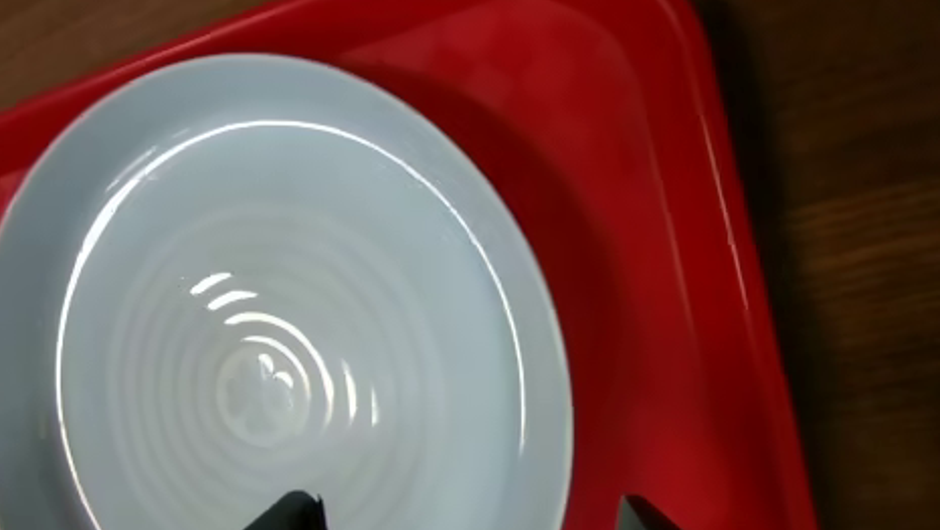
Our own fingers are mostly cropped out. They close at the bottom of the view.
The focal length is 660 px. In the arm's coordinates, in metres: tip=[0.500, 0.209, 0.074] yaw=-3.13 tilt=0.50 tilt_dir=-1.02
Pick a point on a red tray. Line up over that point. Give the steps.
Red tray: pixel (682, 162)
Going straight down, the gripper lands at: (542, 423)
Offset right in the picture ≈ 0.034 m
Offset up in the picture ≈ 0.064 m
Picture right, in the arm's axes = (cos(yaw), sin(yaw)) = (cos(-3.13), sin(-3.13)) = (-1.000, -0.012)
Picture up, in the arm's axes = (-sin(yaw), cos(yaw)) = (0.012, -1.000)
Move = offset right × picture right + offset up × picture up = 0.034 × (-1.000, -0.012) + 0.064 × (0.012, -1.000) = (-0.033, -0.064) m
New position = tip + move = (0.500, 0.209) + (-0.033, -0.064) = (0.467, 0.145) m
Distance to move = √((-0.033)² + (-0.064)²) = 0.072 m
Lined up to begin with (within 0.02 m)? 0.072 ≥ 0.02, so no
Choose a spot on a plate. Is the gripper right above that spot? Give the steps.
Plate: pixel (269, 326)
Going straight down, the gripper lands at: (542, 423)
Offset right in the picture ≈ -0.079 m
Offset up in the picture ≈ 0.022 m
Picture right, in the arm's axes = (cos(yaw), sin(yaw)) = (cos(-3.13), sin(-3.13)) = (-1.000, -0.012)
Picture up, in the arm's axes = (-sin(yaw), cos(yaw)) = (0.012, -1.000)
Move = offset right × picture right + offset up × picture up = -0.079 × (-1.000, -0.012) + 0.022 × (0.012, -1.000) = (0.079, -0.021) m
New position = tip + move = (0.500, 0.209) + (0.079, -0.021) = (0.579, 0.188) m
Distance to move = √(0.079² + (-0.021)²) = 0.082 m
Lined up (within 0.02 m)? 0.082 ≥ 0.02, so no
